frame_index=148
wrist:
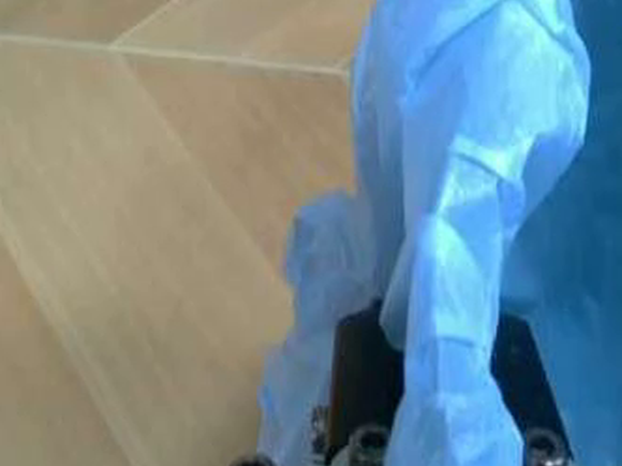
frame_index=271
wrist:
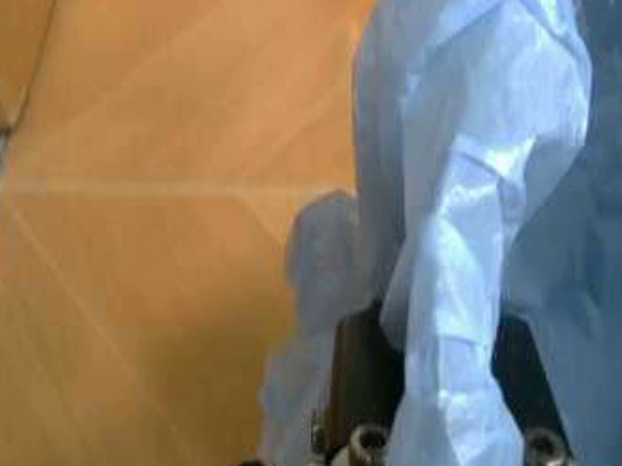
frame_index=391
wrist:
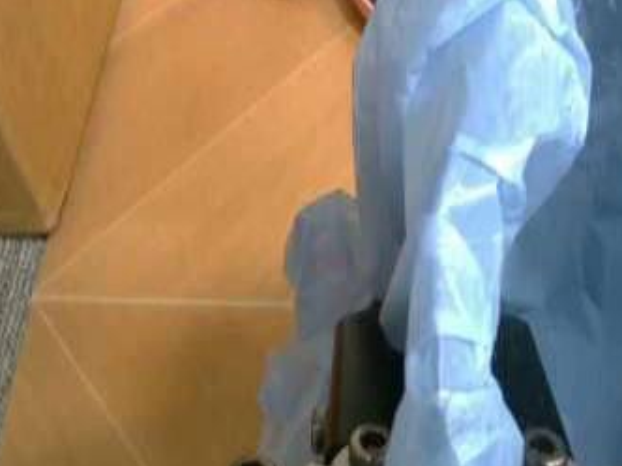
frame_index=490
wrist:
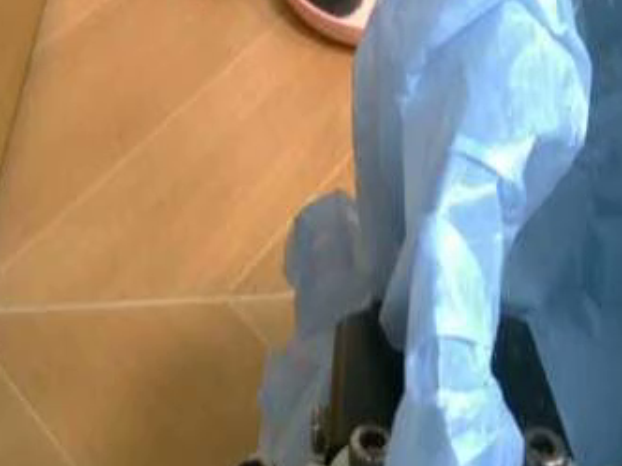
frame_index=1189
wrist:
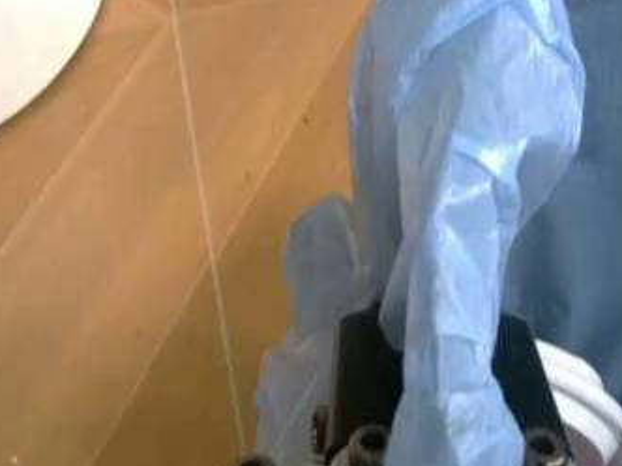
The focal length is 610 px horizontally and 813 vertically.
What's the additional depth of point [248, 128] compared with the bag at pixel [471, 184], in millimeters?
Point [248, 128] sits 455 mm further back.

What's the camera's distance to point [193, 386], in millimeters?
Approximately 460 mm.

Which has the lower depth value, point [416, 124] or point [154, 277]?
Point [416, 124], I think.

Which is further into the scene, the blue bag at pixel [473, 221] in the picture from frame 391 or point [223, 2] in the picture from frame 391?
I think point [223, 2] in the picture from frame 391.

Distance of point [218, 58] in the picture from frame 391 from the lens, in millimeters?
Roughly 609 mm from the viewpoint.

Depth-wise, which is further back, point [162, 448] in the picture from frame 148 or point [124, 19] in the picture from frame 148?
I think point [124, 19] in the picture from frame 148.

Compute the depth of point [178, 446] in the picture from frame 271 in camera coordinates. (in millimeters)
The depth is 444 mm.

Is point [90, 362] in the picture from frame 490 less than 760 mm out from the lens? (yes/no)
Yes.

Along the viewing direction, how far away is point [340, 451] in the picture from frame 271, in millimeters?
That's 102 mm.

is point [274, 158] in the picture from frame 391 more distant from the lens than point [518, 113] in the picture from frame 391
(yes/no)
Yes.

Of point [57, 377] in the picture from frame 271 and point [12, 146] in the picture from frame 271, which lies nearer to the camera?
That's point [57, 377] in the picture from frame 271.

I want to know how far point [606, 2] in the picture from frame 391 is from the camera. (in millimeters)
Maybe 180 mm.

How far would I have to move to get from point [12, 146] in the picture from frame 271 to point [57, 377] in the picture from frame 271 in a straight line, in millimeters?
My estimate is 184 mm.

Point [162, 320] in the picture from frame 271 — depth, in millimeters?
The depth is 489 mm.

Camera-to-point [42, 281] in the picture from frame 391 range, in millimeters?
I'd say 500 mm.

